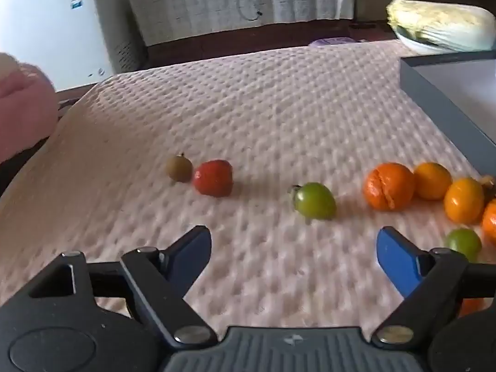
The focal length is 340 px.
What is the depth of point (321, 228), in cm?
25.8
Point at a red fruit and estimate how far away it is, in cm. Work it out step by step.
Pixel: (212, 178)
Edge pixels: (193, 178), (232, 178)
Size in pixels = 232 - 193 = 39 px
Actual size ≈ 3.4 cm
Depth = focal length · actual size / size in pixels = 340 · 3.4 / 39 = 29.6 cm
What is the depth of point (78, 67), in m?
1.56
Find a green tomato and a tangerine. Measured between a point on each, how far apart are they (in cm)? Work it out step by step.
Green tomato: at (314, 201), depth ≈ 25.9 cm
Tangerine: at (388, 188), depth ≈ 25.1 cm
Gap across the image ≈ 5.6 cm
Depth gap = 25.9 - 25.1 = 0.8 cm
Straight-line distance = √(gap across the image² + depth gap²) = √(5.6² + 0.8²) = 5.7 cm
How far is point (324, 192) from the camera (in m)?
0.26
